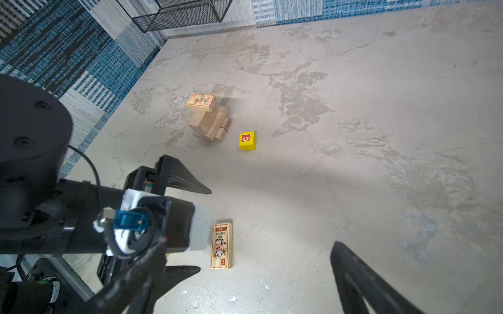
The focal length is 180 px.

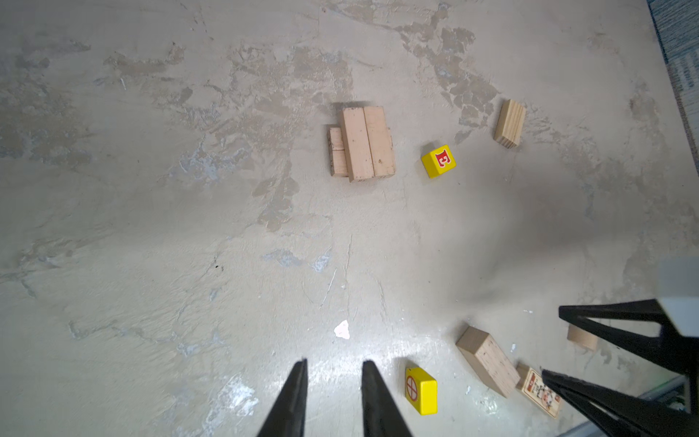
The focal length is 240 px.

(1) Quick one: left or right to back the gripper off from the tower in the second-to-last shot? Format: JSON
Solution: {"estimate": "right"}
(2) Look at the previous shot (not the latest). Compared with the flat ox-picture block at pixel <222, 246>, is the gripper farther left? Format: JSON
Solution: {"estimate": false}
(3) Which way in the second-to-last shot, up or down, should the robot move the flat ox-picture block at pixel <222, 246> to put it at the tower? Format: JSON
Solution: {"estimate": "up"}
